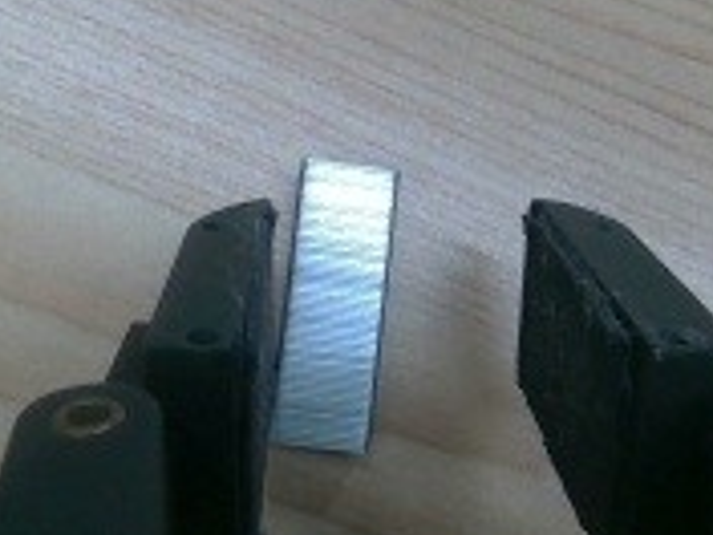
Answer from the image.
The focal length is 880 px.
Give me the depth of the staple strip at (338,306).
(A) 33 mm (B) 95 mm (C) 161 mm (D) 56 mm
(B)
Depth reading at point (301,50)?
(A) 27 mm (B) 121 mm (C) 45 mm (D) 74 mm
(B)
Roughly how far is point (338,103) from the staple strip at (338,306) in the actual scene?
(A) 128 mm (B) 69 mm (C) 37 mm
(C)
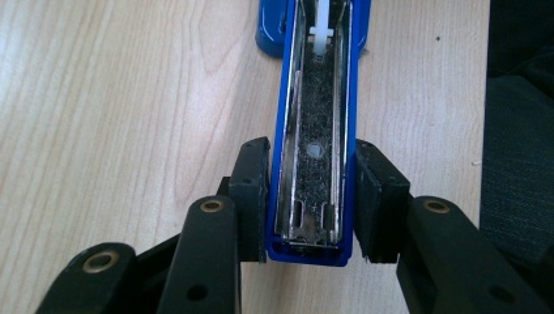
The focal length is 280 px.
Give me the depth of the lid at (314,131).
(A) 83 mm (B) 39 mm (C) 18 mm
(A)
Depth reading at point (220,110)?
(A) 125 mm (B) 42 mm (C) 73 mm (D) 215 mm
(A)
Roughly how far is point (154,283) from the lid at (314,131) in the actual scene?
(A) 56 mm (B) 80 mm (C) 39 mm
(A)
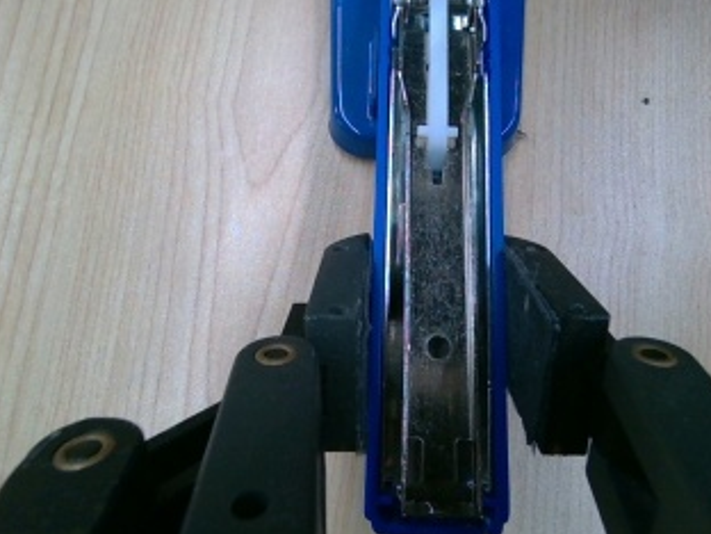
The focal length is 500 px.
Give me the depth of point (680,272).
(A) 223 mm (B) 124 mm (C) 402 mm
(B)
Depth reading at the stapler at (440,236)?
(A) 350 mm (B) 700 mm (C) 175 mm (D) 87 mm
(D)
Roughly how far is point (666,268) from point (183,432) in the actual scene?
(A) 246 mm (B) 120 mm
(B)
